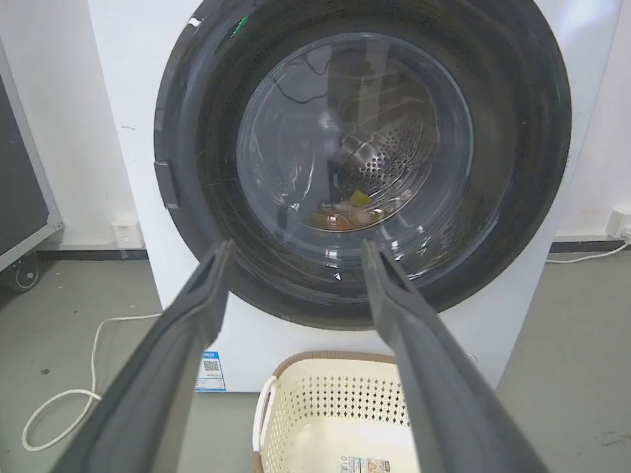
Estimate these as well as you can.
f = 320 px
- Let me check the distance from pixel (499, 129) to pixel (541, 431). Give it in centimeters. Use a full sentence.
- The 3D distance between pixel (499, 129) and pixel (541, 431) comes to 56.5 cm.
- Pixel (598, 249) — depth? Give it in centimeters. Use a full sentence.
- Relative to the camera, pixel (598, 249) sits at a depth of 110.0 cm.
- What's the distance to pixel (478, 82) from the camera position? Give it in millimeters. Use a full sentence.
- From the viewpoint of this photo, pixel (478, 82) is 358 mm away.
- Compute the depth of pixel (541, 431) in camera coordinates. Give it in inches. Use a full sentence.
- Pixel (541, 431) appears at a camera distance of 23.3 in.
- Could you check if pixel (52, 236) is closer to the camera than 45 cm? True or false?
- False
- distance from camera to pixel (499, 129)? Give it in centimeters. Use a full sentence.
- Pixel (499, 129) lies at roughly 37.7 cm from the camera.
